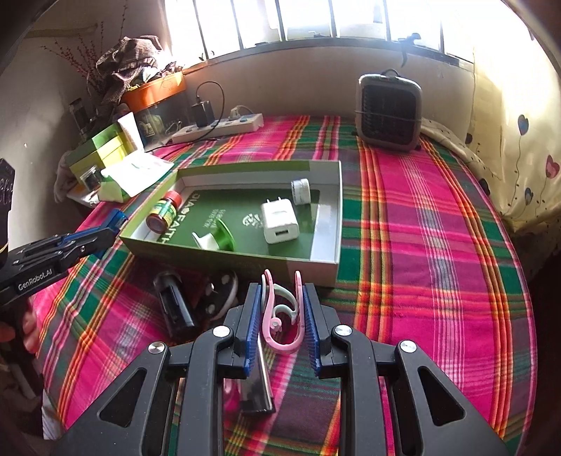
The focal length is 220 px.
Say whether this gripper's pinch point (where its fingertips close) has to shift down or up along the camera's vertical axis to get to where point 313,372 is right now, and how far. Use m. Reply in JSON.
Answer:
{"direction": "down", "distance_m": 0.059}

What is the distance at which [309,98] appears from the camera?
1.643 ft

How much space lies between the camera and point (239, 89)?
1.811 feet

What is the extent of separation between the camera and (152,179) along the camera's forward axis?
14.21 inches

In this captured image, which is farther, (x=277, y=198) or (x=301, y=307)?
(x=277, y=198)

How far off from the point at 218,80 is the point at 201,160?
0.39m

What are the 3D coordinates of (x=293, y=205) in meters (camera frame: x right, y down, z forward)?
(0.017, -0.034, 0.247)

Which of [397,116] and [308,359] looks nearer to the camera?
[308,359]

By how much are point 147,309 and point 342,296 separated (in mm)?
185

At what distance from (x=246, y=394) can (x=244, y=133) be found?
19.49 inches

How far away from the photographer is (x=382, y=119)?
0.30 metres

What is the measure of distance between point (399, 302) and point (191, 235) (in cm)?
22.7

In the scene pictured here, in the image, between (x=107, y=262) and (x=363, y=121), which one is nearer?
(x=107, y=262)

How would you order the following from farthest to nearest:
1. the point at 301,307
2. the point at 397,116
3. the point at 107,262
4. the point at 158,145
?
1. the point at 158,145
2. the point at 397,116
3. the point at 107,262
4. the point at 301,307

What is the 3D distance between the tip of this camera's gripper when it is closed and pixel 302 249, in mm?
80

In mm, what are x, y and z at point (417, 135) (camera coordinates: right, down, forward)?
(234, -169, 283)

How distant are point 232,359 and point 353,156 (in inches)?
13.08

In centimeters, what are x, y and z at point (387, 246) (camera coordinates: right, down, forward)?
(10.6, 1.0, 19.1)

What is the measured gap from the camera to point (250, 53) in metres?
0.46

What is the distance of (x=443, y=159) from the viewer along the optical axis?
11.75 inches

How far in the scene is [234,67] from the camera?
50.3 centimetres

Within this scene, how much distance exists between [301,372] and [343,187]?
217 millimetres

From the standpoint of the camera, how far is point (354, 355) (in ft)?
0.21

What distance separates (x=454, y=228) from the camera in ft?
0.62

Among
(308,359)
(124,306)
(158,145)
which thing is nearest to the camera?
(308,359)

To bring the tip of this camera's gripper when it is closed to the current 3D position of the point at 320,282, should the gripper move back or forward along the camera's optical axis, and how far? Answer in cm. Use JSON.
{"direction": "forward", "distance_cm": 4.0}

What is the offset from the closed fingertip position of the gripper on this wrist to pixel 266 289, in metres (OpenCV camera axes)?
(-0.008, -0.006, -0.008)
